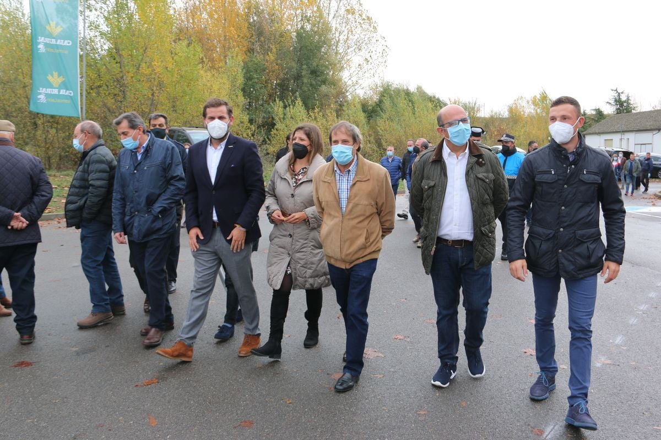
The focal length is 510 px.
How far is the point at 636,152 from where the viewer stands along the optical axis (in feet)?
181

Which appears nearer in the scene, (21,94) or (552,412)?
(552,412)

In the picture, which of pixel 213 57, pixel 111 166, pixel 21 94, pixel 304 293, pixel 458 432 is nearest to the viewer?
pixel 458 432

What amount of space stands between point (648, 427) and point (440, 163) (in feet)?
7.17

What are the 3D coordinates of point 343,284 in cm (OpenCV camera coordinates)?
(11, 50, 402)

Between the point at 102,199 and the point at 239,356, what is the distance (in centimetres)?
220

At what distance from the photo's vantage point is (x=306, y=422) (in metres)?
3.40

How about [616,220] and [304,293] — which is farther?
[304,293]

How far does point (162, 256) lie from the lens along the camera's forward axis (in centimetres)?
478

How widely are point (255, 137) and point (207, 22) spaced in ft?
30.5

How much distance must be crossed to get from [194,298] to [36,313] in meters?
2.55

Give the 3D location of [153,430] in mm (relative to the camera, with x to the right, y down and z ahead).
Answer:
(-1140, 1359, 3293)

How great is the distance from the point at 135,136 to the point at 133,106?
16.3 metres

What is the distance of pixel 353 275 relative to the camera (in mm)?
3891

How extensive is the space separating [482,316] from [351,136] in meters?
1.70

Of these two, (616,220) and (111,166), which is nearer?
(616,220)

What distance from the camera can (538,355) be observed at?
12.4ft

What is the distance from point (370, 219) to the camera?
3930mm

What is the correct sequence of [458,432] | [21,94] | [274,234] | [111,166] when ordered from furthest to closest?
[21,94], [111,166], [274,234], [458,432]

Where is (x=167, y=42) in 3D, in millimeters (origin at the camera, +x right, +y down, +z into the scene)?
(-6073, -6628, 19094)

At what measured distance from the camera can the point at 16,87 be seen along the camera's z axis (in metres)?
19.2

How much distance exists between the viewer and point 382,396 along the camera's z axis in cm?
374

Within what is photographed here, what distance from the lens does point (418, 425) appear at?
3.33m
